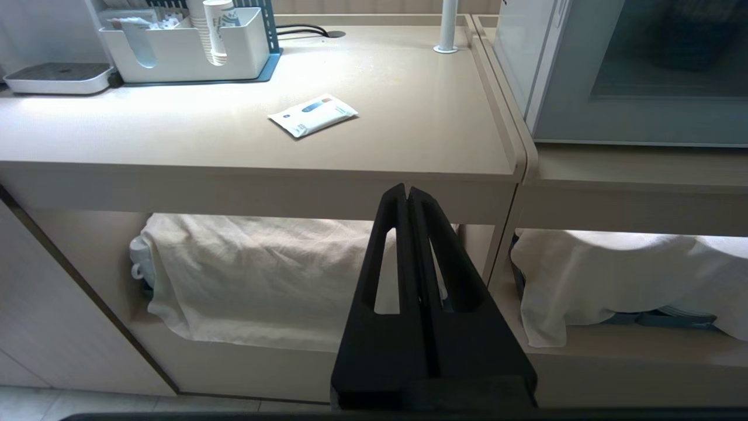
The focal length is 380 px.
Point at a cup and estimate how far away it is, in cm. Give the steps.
Pixel: (222, 16)
Opposite edges: (208, 28), (239, 22)
Size in pixels = sqrt((239 - 208)^2 + (28 - 22)^2) = 32 px
Actual size: about 5.8 cm
Depth = focal length * actual size / size in pixels = 380 * 5.8 / 32 = 68.9 cm
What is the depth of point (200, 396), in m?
1.17
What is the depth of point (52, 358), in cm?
103.3
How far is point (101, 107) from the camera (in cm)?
69.4
